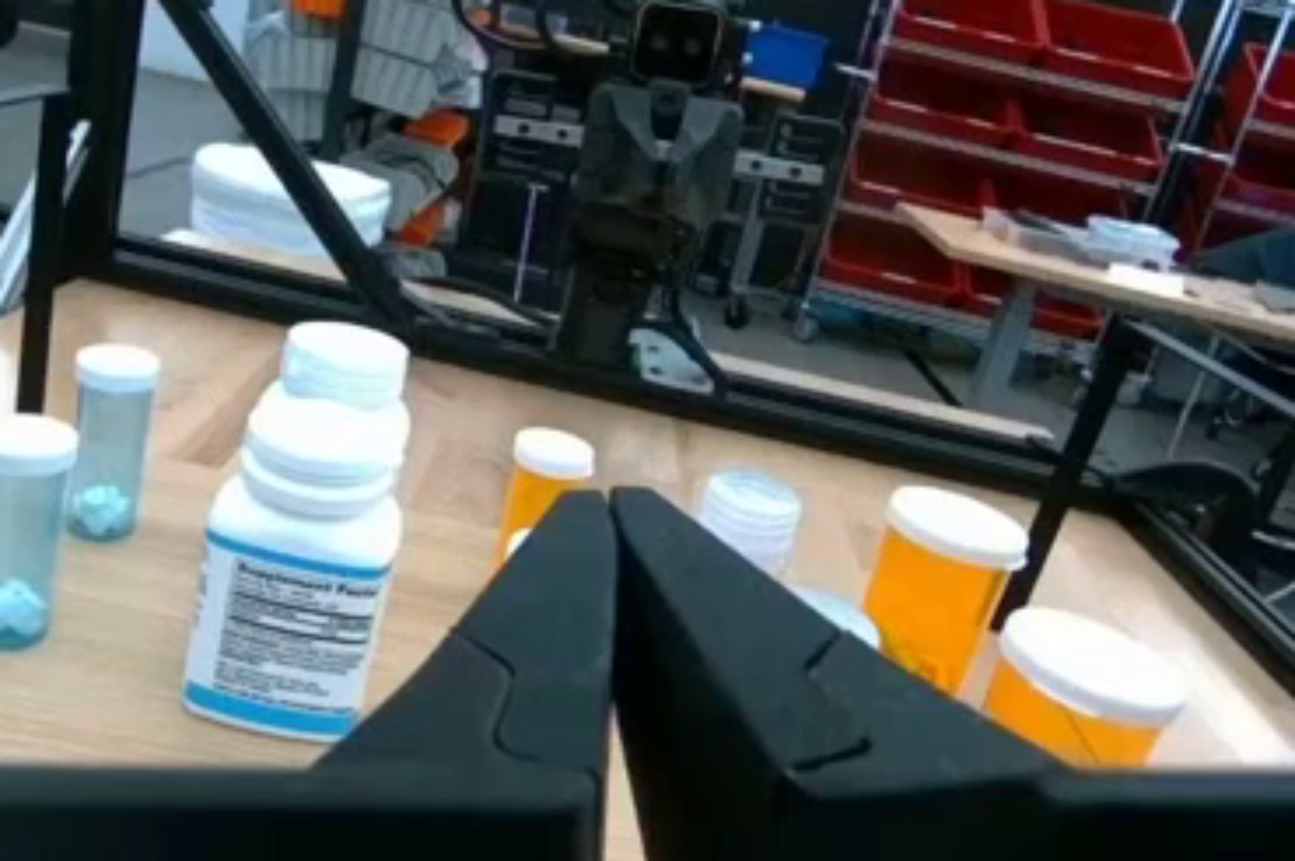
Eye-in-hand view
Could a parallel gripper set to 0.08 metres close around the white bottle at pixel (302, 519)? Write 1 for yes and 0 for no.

1

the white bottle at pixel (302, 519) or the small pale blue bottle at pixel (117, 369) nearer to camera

The white bottle.

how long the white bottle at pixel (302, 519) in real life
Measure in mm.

88 millimetres.

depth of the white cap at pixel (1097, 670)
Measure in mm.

293 millimetres.

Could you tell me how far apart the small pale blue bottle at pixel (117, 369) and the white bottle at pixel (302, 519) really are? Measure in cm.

11.4 centimetres.

